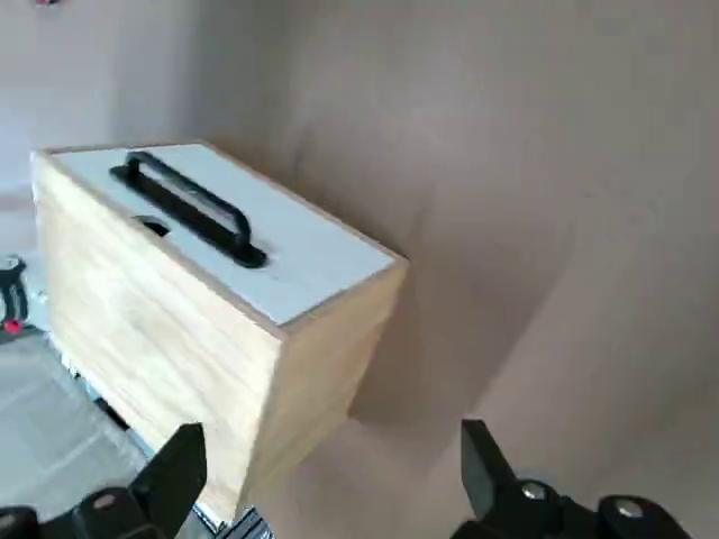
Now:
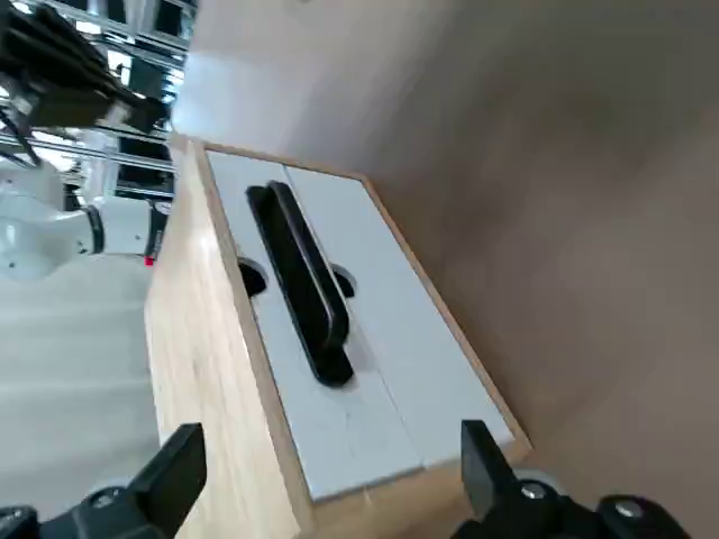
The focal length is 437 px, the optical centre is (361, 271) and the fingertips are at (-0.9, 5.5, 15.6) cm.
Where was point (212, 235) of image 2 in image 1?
[99, 208]
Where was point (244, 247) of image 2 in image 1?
[133, 209]
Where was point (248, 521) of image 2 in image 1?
[241, 379]
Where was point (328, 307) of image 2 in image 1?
[228, 220]
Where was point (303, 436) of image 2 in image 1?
[253, 298]
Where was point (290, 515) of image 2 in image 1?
[269, 337]
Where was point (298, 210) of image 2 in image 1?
[164, 165]
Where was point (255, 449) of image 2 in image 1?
[222, 324]
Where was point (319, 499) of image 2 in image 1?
[282, 324]
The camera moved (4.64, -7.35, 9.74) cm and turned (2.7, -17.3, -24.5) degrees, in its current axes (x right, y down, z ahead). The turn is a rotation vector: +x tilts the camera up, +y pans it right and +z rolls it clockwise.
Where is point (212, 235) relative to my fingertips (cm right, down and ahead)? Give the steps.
In image 1: (99, 208)
Lens distortion: small
With the camera's turn undone = (99, 208) rotated by (-2.7, 17.3, 24.5) degrees = (291, 169)
Disparity in x = 291 - 212 = 79 px
Pixels from centre = 291 - 361 = -70 px
Depth = (focal length · move right - pixels from centre · move ahead) / disparity = (437 · 4.64 - (-70) · 9.74) / 79 = (2027.68 - (-681.8)) / 79 = 2709.48 / 79 = 34.3 cm
Right of the camera = (x - centre x) · depth / focal length = (212 - 361) · 34.3 / 437 = -11.7 cm
Down from the camera = (y - centre y) · depth / focal length = (235 - 271) · 34.3 / 437 = -2.8 cm
From the fingertips = (right, down, depth) - fingertips = (-11.7, -2.8, 34.3) - (-0.9, 5.5, 15.6) = (-10.8, -8.3, 18.7) cm
Would closing now pinch that exact spot? no
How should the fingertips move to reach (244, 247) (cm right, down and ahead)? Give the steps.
In image 1: (133, 209)
Lens distortion: small
With the camera's turn undone = (133, 209) rotated by (-2.7, 17.3, 24.5) degrees = (316, 180)
Disparity in x = 316 - 244 = 72 px
Pixels from centre = 316 - 361 = -45 px
Depth = (focal length · move right - pixels from centre · move ahead) / disparity = (437 · 4.64 - (-45) · 9.74) / 72 = (2027.68 - (-438.3)) / 72 = 2465.98 / 72 = 34.2 cm
Right of the camera = (x - centre x) · depth / focal length = (244 - 361) · 34.2 / 437 = -9.2 cm
Down from the camera = (y - centre y) · depth / focal length = (247 - 271) · 34.2 / 437 = -1.9 cm
From the fingertips = (right, down, depth) - fingertips = (-9.2, -1.9, 34.2) - (-0.9, 5.5, 15.6) = (-8.3, -7.4, 18.6) cm
Would closing now pinch that exact spot? no
